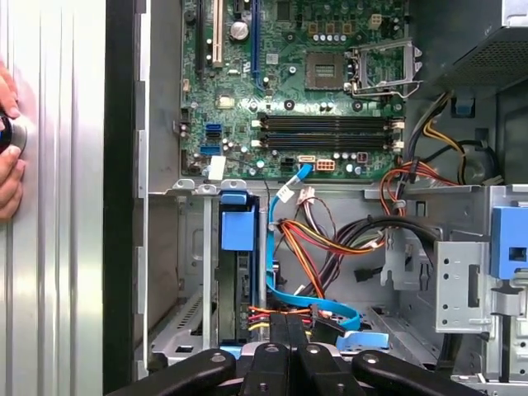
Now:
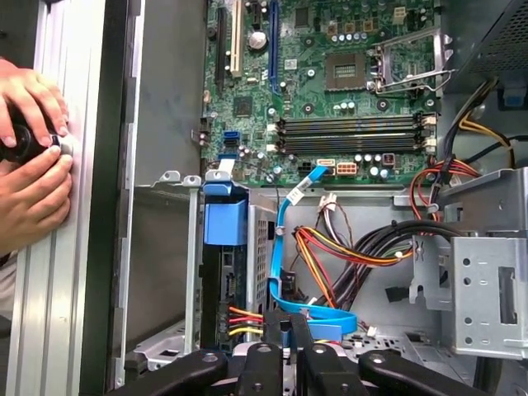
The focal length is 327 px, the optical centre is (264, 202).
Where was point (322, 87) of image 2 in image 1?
[302, 85]
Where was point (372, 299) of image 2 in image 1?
[342, 279]
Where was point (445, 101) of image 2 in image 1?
[410, 106]
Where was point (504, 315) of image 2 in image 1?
[470, 301]
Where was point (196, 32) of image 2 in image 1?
[174, 15]
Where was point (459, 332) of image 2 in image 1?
[438, 316]
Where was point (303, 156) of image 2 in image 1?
[284, 151]
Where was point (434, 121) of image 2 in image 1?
[402, 126]
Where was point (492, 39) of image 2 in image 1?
[460, 64]
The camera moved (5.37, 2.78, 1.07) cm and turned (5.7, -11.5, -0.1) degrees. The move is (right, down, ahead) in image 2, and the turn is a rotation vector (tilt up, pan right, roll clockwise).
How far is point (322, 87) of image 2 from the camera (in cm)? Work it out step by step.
Match in image 1: (302, 85)
Lens distortion: small
With the camera's turn undone = (302, 85) rotated by (-5.7, 11.5, 0.1) degrees = (369, 116)
Parallax in x = 369 - 322 = 47 px
Pixels from centre = 369 - 264 = 105 px
Depth = (focal length · move right - pixels from centre · move ahead) / parallax = (327 · 5.37 - 105 · 1.07) / 47 = (1755.99 - 112.35) / 47 = 1643.64 / 47 = 35.0 cm
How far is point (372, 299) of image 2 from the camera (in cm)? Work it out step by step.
Match in image 1: (342, 279)
Lens distortion: small
With the camera's turn undone = (342, 279) rotated by (-5.7, 11.5, 0.1) degrees = (419, 322)
Parallax in x = 419 - 372 = 47 px
Pixels from centre = 419 - 264 = 155 px
Depth = (focal length · move right - pixels from centre · move ahead) / parallax = (327 · 5.37 - 155 · 1.07) / 47 = (1755.99 - 165.85) / 47 = 1590.14 / 47 = 33.8 cm
